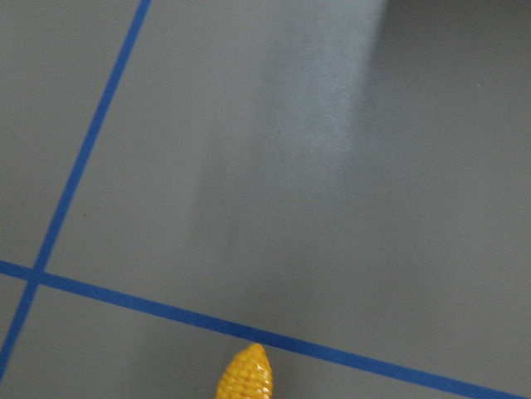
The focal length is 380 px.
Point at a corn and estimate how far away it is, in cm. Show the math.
Location: (247, 377)
Edge pixels: (225, 371), (271, 371)
Apparent size = 271 - 225 = 46 px
Actual size: about 3.5 cm
Depth = focal length * actual size / apparent size = 380 * 3.5 / 46 = 28.9 cm
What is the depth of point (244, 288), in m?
0.306
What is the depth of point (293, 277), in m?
0.307
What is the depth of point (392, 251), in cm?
30.9
